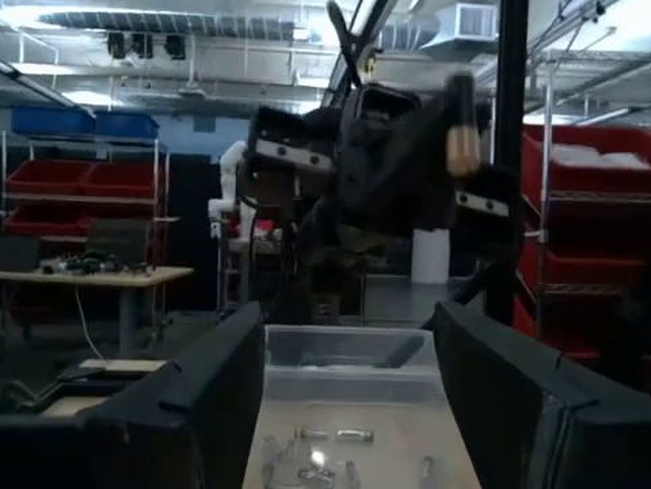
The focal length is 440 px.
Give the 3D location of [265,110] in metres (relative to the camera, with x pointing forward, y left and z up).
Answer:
(0.265, 0.037, 0.081)

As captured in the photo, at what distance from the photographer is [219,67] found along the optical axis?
14.590ft

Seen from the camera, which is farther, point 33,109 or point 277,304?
point 33,109

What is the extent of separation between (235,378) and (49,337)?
4025 millimetres

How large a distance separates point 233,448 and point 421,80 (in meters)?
4.896

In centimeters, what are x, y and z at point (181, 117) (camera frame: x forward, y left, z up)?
(457.5, 153.0, 134.0)

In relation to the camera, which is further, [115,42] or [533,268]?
[115,42]

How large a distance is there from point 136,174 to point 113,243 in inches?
26.74

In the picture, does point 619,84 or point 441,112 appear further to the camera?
point 619,84

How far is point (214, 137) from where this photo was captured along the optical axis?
454.3 centimetres

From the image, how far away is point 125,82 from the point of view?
14.765 feet

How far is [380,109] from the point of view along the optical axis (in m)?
0.311

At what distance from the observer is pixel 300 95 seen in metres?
4.563

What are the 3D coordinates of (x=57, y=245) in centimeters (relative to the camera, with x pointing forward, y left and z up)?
(322.7, 203.8, -0.5)

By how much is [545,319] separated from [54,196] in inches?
135.54

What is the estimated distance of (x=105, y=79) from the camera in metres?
4.478

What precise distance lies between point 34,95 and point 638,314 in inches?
205.71

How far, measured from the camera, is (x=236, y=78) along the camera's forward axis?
4475 millimetres

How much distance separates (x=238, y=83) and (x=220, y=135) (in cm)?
55.6

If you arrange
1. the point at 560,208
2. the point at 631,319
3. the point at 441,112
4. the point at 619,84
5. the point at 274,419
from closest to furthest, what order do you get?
the point at 441,112 < the point at 274,419 < the point at 631,319 < the point at 560,208 < the point at 619,84

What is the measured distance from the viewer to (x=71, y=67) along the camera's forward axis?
4.384m

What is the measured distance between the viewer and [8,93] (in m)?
4.247

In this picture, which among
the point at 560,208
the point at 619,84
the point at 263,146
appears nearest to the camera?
the point at 263,146
